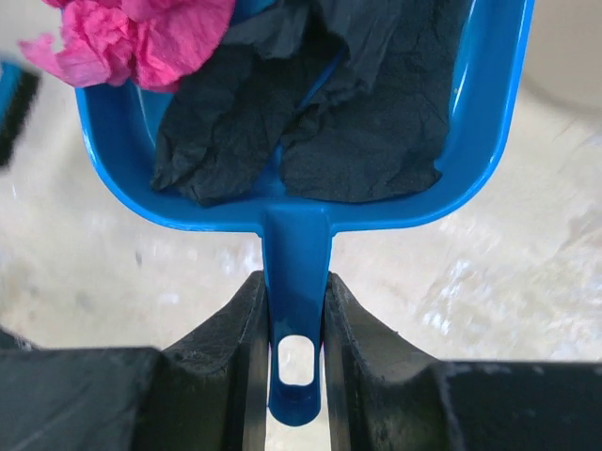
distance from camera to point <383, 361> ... 0.074 m
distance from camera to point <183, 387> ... 0.043 m
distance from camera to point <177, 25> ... 0.104 m
